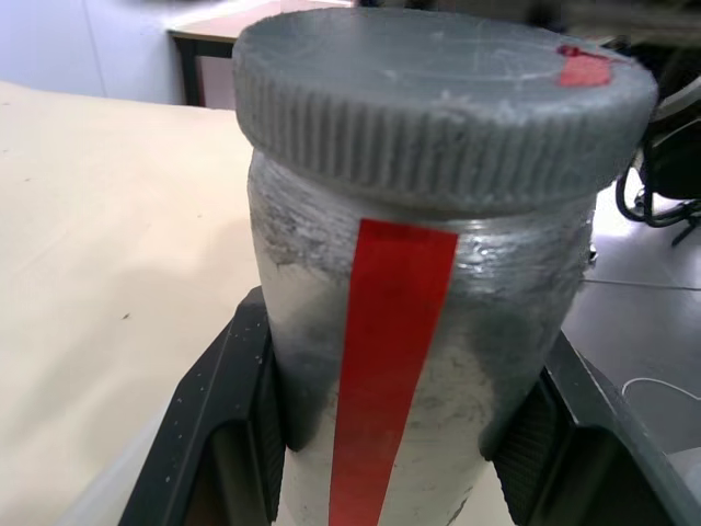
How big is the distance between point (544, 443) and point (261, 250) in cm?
4.8

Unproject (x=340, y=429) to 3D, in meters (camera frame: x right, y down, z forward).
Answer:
(-0.002, 0.024, 0.063)

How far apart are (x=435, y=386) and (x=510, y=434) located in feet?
0.077

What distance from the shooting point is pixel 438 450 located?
2.51 inches

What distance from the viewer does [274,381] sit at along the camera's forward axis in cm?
6.7

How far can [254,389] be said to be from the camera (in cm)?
6.0

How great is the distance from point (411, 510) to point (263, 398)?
0.035m

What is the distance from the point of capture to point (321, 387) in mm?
60

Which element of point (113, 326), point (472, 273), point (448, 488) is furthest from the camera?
point (113, 326)

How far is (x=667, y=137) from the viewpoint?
23.9 centimetres

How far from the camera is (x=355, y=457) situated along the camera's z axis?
0.066 metres

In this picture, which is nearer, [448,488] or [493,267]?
[493,267]

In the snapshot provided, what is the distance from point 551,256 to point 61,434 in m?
0.266

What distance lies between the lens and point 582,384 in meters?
0.062

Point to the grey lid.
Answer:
[438,103]

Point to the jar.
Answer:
[406, 362]

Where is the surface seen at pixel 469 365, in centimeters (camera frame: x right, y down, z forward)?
(1.5, 1.3, 5.5)

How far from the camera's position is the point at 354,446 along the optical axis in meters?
0.064
